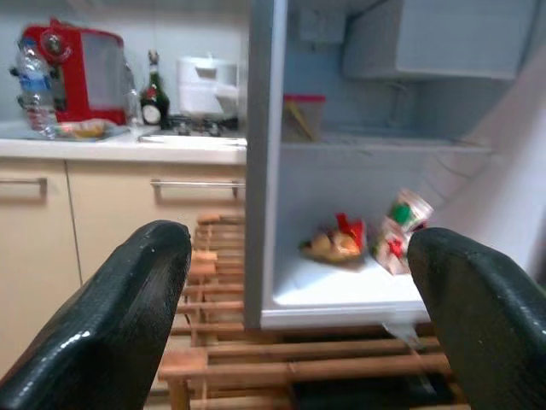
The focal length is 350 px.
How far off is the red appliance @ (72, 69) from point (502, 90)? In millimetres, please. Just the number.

1016

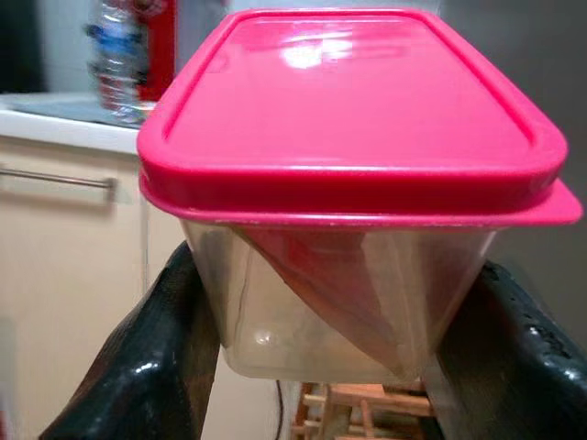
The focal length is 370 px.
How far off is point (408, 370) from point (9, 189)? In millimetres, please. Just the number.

665

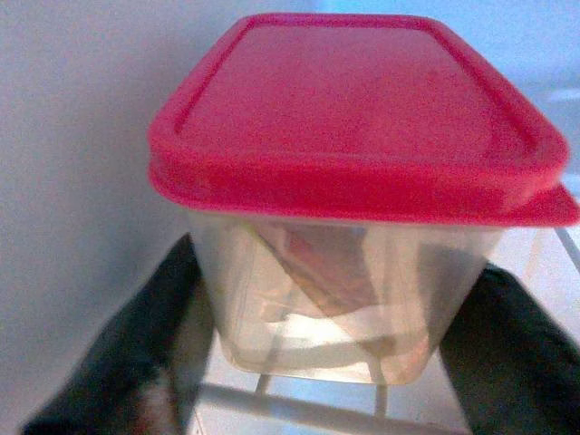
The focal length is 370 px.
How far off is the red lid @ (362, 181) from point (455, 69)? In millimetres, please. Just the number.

46

